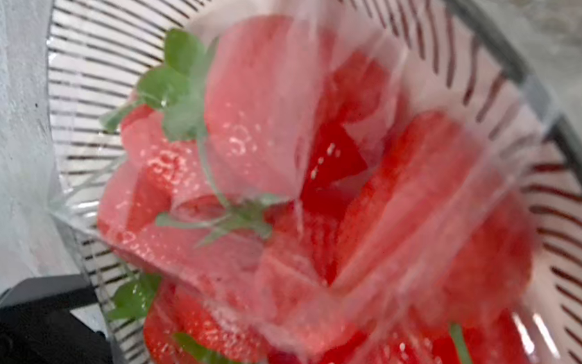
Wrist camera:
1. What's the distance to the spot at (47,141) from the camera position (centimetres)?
32.5 cm.
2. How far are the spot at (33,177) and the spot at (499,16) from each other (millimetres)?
349 mm.
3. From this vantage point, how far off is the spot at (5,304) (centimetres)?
22.7 cm.
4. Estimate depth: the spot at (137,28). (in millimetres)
164 mm.
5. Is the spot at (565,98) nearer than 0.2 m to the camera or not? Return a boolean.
True
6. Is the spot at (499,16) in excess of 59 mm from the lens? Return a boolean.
True
